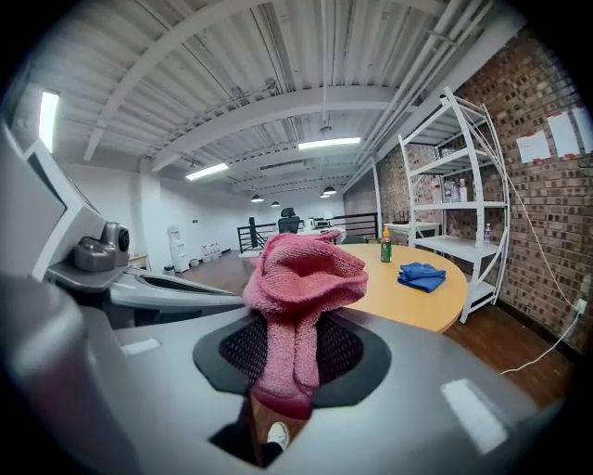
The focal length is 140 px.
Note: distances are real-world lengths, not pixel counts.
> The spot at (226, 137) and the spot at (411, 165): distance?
approx. 3.82 meters
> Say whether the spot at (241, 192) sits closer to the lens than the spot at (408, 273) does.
no
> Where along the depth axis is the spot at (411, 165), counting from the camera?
approx. 1.98 meters
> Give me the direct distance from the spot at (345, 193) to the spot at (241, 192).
approx. 4.66 meters
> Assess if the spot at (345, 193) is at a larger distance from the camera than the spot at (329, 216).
yes
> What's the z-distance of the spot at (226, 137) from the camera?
approx. 2.56 meters
